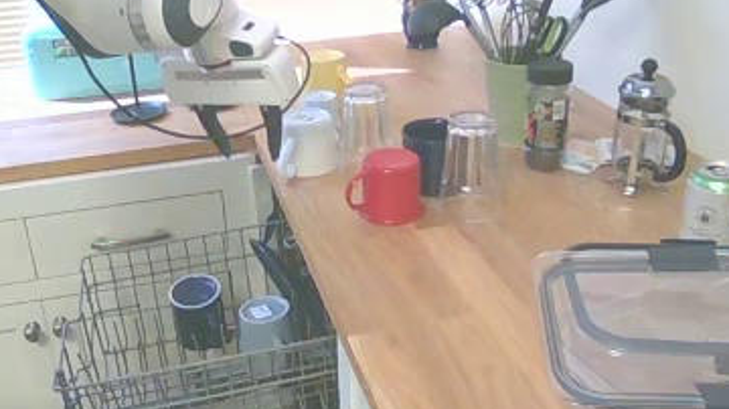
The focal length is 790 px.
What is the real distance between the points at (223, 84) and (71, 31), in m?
0.217
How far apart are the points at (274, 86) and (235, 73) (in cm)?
5.8
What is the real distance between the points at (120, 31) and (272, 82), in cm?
21.0
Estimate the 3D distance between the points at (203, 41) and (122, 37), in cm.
11.7
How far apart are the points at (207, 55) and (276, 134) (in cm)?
15.8
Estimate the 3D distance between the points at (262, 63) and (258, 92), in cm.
5.3
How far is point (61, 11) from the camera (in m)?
0.909
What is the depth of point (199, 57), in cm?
102.7
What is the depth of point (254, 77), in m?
1.044
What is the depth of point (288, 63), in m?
1.038
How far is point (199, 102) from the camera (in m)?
1.121
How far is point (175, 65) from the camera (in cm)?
108.8
